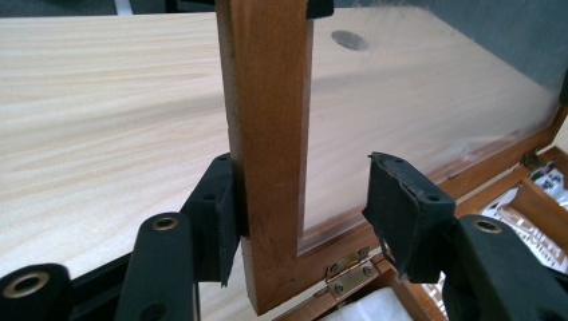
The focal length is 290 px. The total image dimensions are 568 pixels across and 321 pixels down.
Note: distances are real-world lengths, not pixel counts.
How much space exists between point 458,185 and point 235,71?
0.502 ft

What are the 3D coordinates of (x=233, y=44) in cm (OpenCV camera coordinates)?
(-1.1, -2.4, 6.1)

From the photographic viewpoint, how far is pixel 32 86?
0.691 feet

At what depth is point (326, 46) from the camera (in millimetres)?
76

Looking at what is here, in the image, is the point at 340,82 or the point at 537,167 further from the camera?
the point at 537,167

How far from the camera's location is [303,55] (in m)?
0.068

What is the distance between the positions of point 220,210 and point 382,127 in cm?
6.6

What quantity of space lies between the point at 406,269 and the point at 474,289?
0.022 m

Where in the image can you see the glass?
(414, 100)

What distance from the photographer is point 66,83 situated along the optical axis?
22.0 cm

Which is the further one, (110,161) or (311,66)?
(110,161)

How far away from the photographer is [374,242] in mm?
116

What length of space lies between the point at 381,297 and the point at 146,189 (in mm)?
144

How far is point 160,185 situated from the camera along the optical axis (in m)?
0.183

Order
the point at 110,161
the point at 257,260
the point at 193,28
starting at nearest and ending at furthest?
the point at 257,260 → the point at 110,161 → the point at 193,28

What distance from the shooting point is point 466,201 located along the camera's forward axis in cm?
16.3

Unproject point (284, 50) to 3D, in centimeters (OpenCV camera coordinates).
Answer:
(0.0, -2.5, 6.5)

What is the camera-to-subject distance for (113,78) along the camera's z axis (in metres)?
0.235
